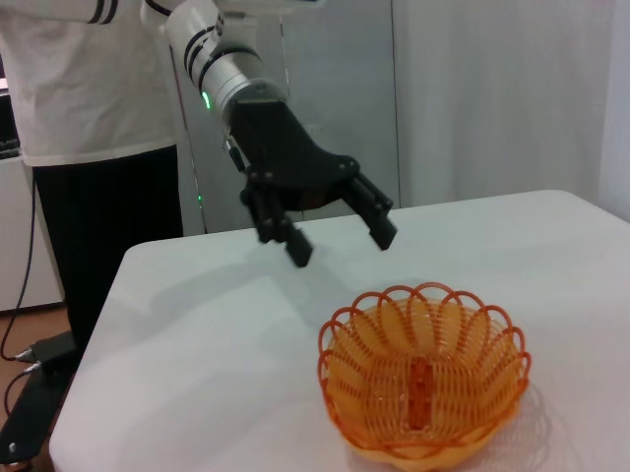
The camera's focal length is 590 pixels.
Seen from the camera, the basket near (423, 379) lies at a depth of 43.4 cm.
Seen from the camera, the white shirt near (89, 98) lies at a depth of 102.4 cm.
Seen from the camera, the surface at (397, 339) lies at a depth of 46.7 cm.
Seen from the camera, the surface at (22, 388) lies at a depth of 158.4 cm.
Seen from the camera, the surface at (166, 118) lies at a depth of 116.7 cm.
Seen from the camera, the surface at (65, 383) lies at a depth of 150.9 cm.
